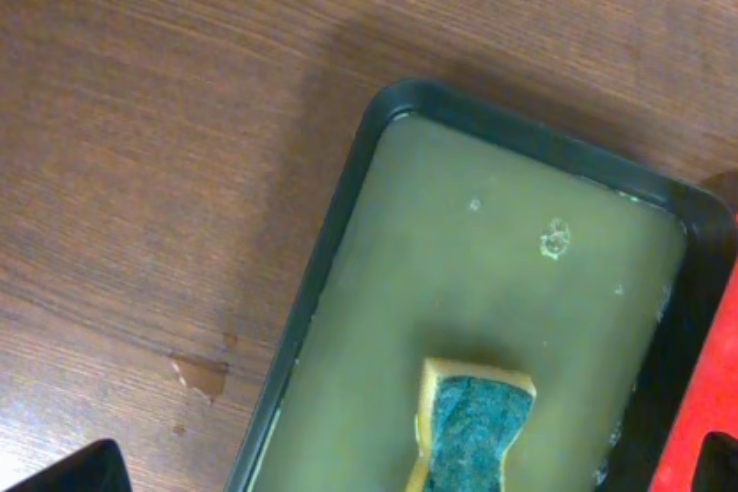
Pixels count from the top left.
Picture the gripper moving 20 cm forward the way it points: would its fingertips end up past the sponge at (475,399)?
Yes
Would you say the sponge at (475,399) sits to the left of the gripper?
No
